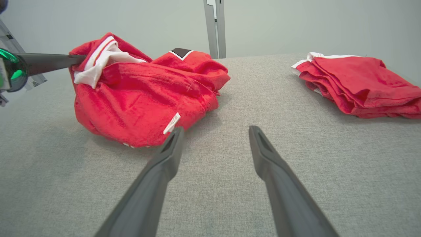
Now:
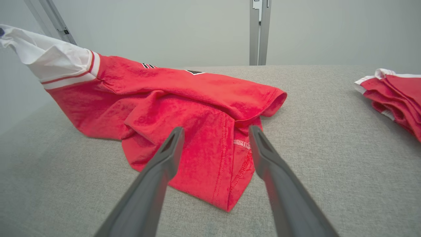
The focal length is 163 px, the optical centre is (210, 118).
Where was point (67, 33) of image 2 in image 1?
[10, 38]
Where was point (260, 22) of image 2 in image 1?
[215, 20]
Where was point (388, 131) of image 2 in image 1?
[318, 105]
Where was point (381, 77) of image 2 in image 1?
[311, 60]
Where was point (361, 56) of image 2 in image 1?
[308, 46]
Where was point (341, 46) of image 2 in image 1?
[290, 38]
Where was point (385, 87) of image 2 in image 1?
[314, 67]
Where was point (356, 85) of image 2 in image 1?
[293, 68]
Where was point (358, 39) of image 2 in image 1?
[303, 30]
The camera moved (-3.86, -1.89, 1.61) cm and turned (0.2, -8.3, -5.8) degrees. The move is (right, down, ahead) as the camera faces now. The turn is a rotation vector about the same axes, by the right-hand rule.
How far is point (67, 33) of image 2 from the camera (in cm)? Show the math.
Same point in image 1: (10, 38)
Lens distortion: too large to triangulate
Estimated depth ≈ 85.0 cm
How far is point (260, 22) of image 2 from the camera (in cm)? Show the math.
Same point in image 1: (215, 20)
Lens distortion: small
Without the rotation = (215, 20) rotated by (-0.2, 8.3, 5.8) degrees = (249, 21)
Parallax in x = 249 - 260 = -11 px
Pixels from centre = 249 - 210 = 39 px
Depth = (focal length × move right - pixels from centre × move ahead) / parallax = (163 × (-3.86) - 39 × 1.61) / (-11) = (-629.18 - 62.79) / (-11) = -691.97 / (-11) = 62.9 cm
